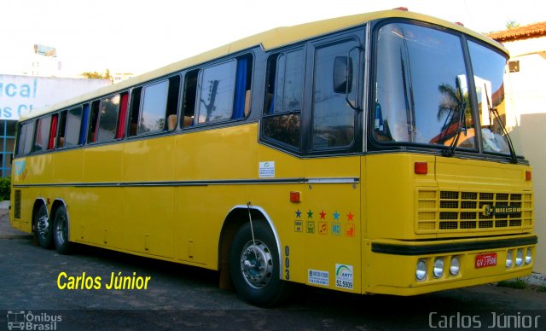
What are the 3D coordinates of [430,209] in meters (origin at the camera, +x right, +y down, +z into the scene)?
(1.46, 0.41, 5.04)

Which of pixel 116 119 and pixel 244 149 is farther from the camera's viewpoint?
pixel 116 119

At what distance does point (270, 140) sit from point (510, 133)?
281 cm

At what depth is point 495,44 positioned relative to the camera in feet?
21.1

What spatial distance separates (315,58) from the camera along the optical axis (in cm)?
600

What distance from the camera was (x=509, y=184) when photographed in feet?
19.5

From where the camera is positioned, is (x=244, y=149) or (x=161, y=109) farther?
(x=161, y=109)

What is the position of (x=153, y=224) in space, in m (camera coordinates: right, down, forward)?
(-1.87, 0.93, 8.51)

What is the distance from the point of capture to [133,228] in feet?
29.8

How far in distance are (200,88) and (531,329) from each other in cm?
516

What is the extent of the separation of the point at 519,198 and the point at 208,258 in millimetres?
3916

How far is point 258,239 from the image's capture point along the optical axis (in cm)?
651

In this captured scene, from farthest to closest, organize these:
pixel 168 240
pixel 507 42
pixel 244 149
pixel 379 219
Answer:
pixel 507 42
pixel 168 240
pixel 244 149
pixel 379 219

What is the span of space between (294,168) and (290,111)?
677mm

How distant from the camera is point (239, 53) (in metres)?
7.16

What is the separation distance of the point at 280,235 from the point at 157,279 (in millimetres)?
3421

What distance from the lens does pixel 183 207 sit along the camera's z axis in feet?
25.7

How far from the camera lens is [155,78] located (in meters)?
8.86

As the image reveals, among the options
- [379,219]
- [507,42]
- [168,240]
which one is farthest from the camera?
[507,42]

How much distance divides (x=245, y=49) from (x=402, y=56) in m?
2.42

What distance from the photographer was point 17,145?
1479cm

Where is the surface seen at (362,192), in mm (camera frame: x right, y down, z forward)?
(856, 258, 5230)

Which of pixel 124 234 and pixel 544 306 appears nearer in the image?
pixel 544 306
